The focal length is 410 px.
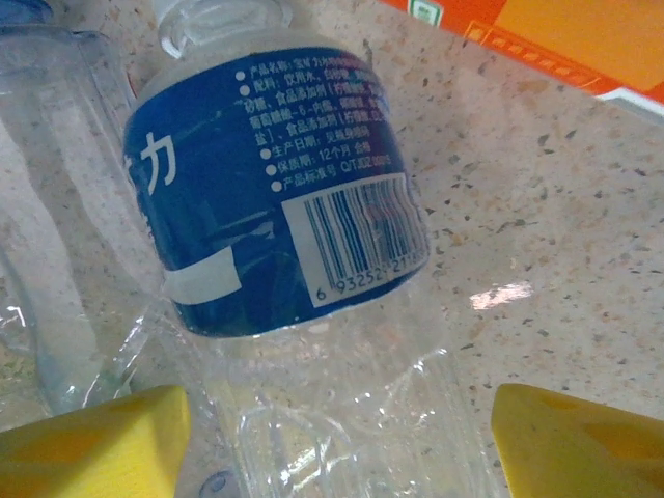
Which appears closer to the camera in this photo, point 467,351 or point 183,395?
point 183,395

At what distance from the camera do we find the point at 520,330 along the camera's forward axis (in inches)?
5.26

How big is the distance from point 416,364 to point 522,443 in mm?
64

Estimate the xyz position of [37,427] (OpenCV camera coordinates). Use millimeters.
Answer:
(-51, 30, 69)

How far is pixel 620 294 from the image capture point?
0.12 meters

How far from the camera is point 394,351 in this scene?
0.14 m

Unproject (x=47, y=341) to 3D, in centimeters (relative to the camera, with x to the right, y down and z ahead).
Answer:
(-12.2, 3.8, 17.2)

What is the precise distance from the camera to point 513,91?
10.9 centimetres

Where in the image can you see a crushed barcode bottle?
(260, 176)

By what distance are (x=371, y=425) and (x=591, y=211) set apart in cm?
10.3

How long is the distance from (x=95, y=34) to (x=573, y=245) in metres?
0.16

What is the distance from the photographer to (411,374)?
144 mm

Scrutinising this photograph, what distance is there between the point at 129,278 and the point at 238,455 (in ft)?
0.27

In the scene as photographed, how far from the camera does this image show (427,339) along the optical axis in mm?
140

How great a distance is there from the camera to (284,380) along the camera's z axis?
0.15 m

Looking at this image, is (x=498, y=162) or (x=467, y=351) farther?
(x=467, y=351)

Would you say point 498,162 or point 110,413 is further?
point 498,162

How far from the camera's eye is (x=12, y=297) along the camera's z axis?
166mm
